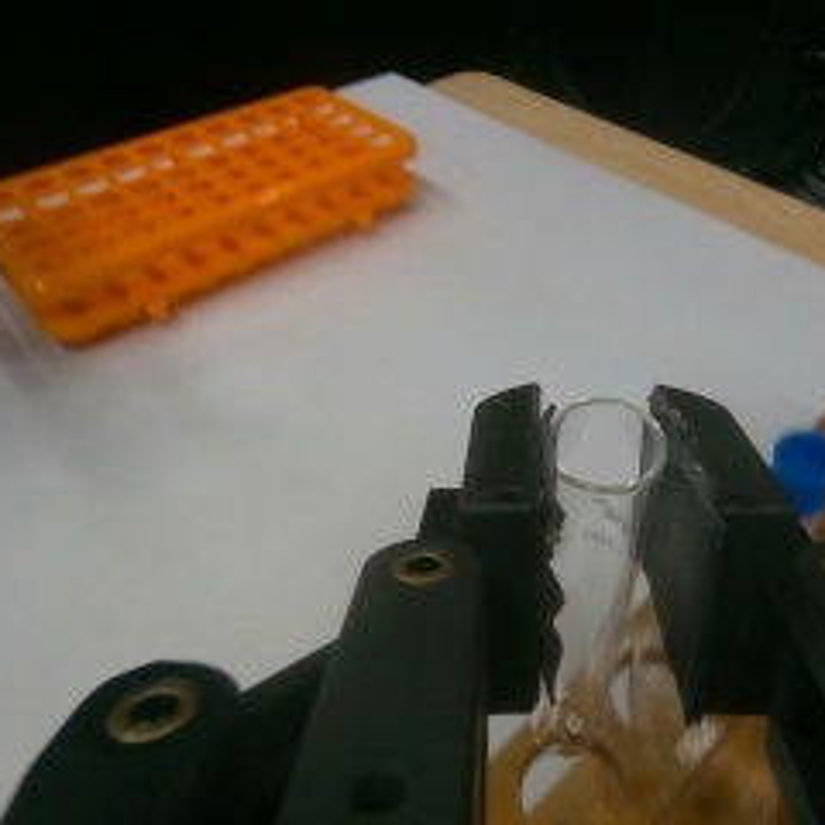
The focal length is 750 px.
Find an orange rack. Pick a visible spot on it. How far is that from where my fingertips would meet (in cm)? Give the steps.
Where the fingertips would meet: at (580, 455), depth ≈ 11.2 cm
Orange rack: at (135, 225), depth ≈ 39.9 cm
Forward = object depth - fingertip depth = 39.9 - 11.2 = 28.7 cm
Right of the fingertips ≈ -21.6 cm
Down from the fingertips ≈ -10.6 cm
Distance = √(forward² + right² + down²) = √(28.7² + (-21.6)² + (-10.6)²) = 37.5 cm
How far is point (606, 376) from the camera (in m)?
0.380
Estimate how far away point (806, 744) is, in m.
0.069
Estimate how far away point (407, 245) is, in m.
0.470
